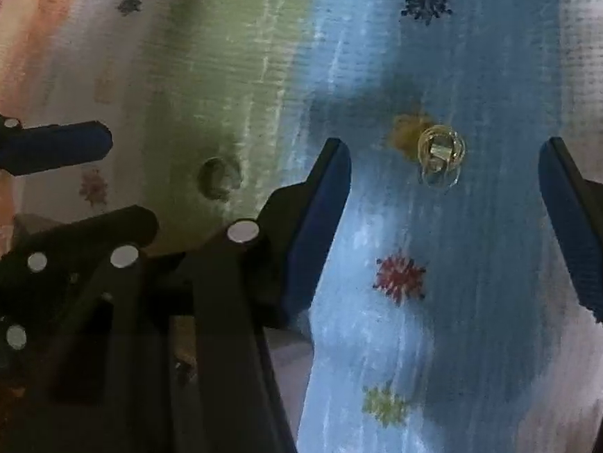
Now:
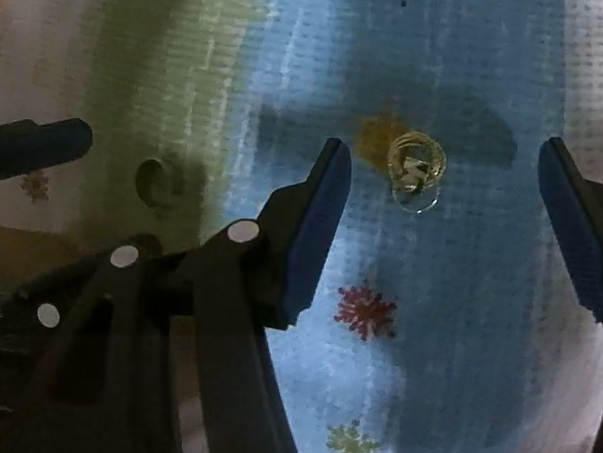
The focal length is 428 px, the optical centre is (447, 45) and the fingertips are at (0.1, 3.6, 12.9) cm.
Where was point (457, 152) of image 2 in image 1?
[473, 140]
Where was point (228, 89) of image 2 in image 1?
[282, 98]
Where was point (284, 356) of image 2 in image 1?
[326, 328]
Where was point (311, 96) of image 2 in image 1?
[353, 101]
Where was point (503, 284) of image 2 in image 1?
[515, 249]
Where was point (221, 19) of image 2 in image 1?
[273, 41]
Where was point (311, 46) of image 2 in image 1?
[352, 60]
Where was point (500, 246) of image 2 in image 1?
[511, 217]
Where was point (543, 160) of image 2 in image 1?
[544, 158]
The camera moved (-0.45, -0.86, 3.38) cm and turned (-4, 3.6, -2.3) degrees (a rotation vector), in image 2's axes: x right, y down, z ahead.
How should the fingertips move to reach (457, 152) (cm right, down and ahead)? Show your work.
Match in image 1: (473, 140)
Lens distortion: small
Without the rotation = (473, 140) rotated by (4, -3.6, 2.3) degrees = (443, 109)
Parallax in y = 109 - 152 = -43 px
Pixels from centre = 109 - 45 = 64 px
Depth = (focal length * move down - pixels from centre * move ahead) / parallax = (428 * (-0.86) - 64 * 3.38) / (-43) = (-368.08 - 216.32) / (-43) = -584.4 / (-43) = 13.6 cm
Right of the camera = (x - centre x) * depth / focal length = (457 - 447) * 13.6 / 428 = 0.3 cm
Down from the camera = (y - centre y) * depth / focal length = (152 - 45) * 13.6 / 428 = 3.4 cm
From the fingertips = (right, down, depth) - fingertips = (0.3, 3.4, 13.6) - (0.1, 3.6, 12.9) = (0.2, -0.2, 0.7) cm
Between the fingers? maybe
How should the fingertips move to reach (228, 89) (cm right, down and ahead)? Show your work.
Match in image 1: (282, 98)
Lens distortion: too large to triangulate
Estimated depth ≈ 14.5 cm
Right of the camera ≈ -8.2 cm
Down from the camera ≈ 1.6 cm
From the fingertips = (right, down, depth) - fingertips = (-8.2, 1.6, 14.5) - (0.1, 3.6, 12.9) = (-8.3, -2.0, 1.6) cm
Between the fingers? no
